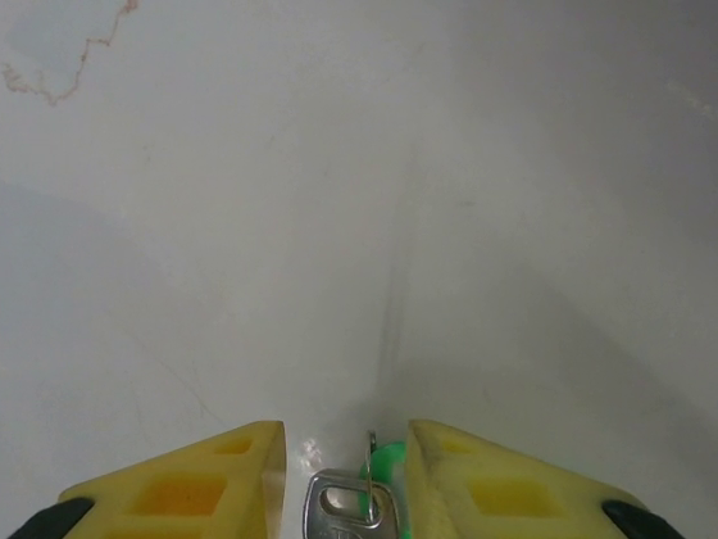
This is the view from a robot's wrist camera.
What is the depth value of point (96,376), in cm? 14.6 centimeters
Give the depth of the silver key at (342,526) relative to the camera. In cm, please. 11.6 centimeters
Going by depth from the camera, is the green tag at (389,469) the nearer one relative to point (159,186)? yes
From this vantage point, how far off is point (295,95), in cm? 13.6 centimeters
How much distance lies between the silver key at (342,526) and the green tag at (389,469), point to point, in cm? 1.8 centimeters
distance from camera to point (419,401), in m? 0.116 meters
